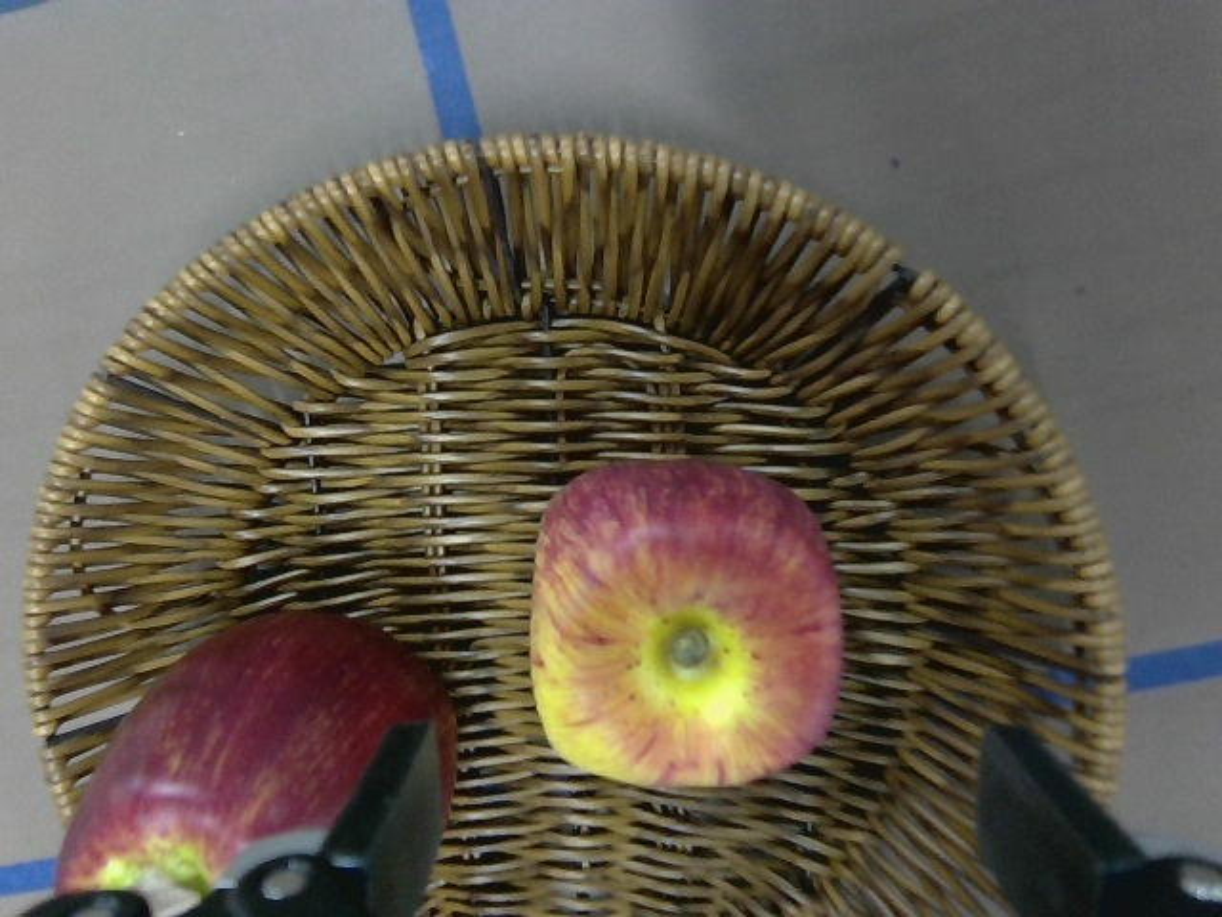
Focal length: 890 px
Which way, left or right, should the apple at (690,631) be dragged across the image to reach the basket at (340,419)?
left
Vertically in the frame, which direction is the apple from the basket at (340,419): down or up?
down
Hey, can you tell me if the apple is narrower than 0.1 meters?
yep
